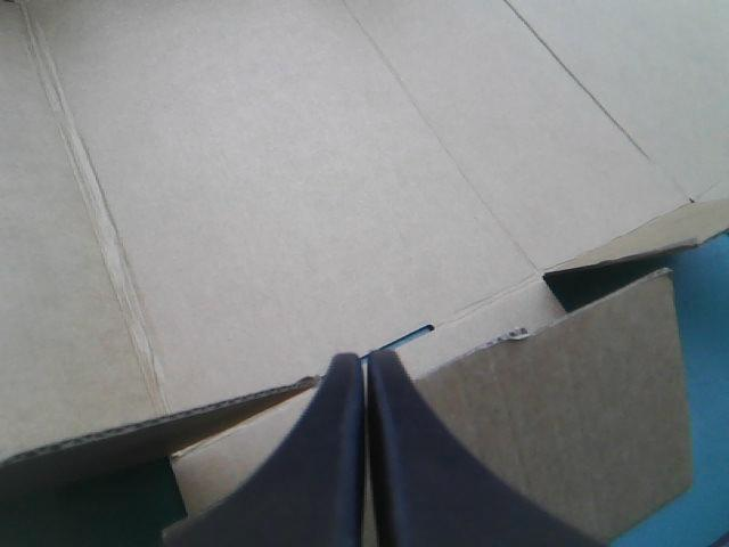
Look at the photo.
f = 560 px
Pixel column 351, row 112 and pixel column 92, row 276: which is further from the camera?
pixel column 351, row 112
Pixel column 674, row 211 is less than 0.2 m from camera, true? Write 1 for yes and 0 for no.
0
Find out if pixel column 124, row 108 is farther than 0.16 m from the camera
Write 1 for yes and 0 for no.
1
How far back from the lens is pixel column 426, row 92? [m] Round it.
approximately 0.32 m
